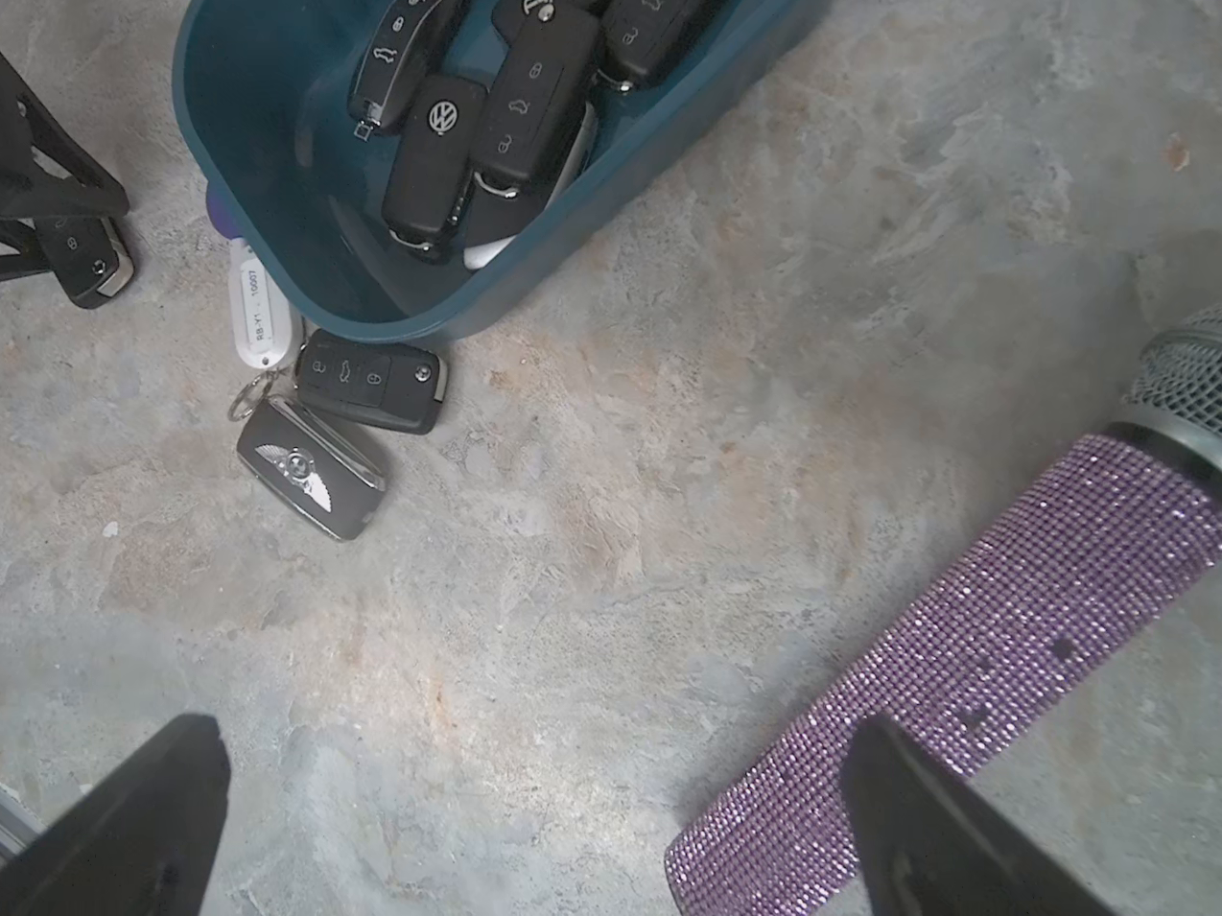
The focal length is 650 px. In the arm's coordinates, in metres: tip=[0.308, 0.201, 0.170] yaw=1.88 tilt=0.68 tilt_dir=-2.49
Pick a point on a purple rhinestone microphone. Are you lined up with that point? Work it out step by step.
Purple rhinestone microphone: at (1027, 632)
Where the gripper would land if it went straight down: (643, 585)
Gap right in the picture ≈ 0.109 m
Gap up in the picture ≈ -0.002 m
Picture right, in the arm's axes = (cos(yaw), sin(yaw)) = (cos(1.88), sin(1.88)) = (-0.304, 0.953)
Picture up, in the arm's axes = (-sin(yaw), cos(yaw)) = (-0.953, -0.304)
Move = gap right × picture right + gap up × picture up = 0.109 × (-0.304, 0.953) + (-0.002) × (-0.953, -0.304) = (-0.031, 0.104) m
Goal = tip + move = (0.308, 0.201) + (-0.031, 0.104) = (0.277, 0.305) m
Distance to move = √((-0.031)² + 0.104²) = 0.109 m
Lined up (within 0.02 m)? 0.109 ≥ 0.02, so no
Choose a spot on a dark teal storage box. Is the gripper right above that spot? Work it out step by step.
Dark teal storage box: at (252, 64)
Where the gripper would land if it went straight down: (643, 585)
Gap right in the picture ≈ -0.152 m
Gap up in the picture ≈ 0.197 m
Picture right, in the arm's axes = (cos(yaw), sin(yaw)) = (cos(1.88), sin(1.88)) = (-0.304, 0.953)
Picture up, in the arm's axes = (-sin(yaw), cos(yaw)) = (-0.953, -0.304)
Move = gap right × picture right + gap up × picture up = -0.152 × (-0.304, 0.953) + 0.197 × (-0.953, -0.304) = (-0.142, -0.205) m
Goal = tip + move = (0.308, 0.201) + (-0.142, -0.205) = (0.166, -0.004) m
Distance to move = √((-0.142)² + (-0.205)²) = 0.249 m
Lined up (within 0.02 m)? 0.249 ≥ 0.02, so no
